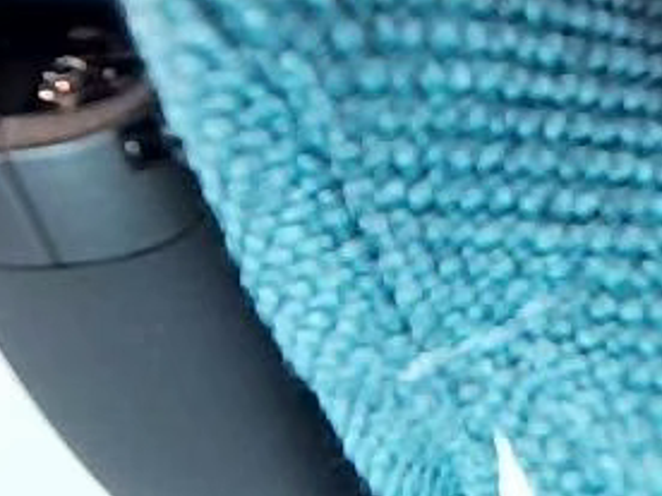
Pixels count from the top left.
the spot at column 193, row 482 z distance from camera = 73 mm.
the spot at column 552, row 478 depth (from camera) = 58 mm.
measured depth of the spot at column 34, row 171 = 57 mm.
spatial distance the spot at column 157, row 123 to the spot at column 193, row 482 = 35 mm.
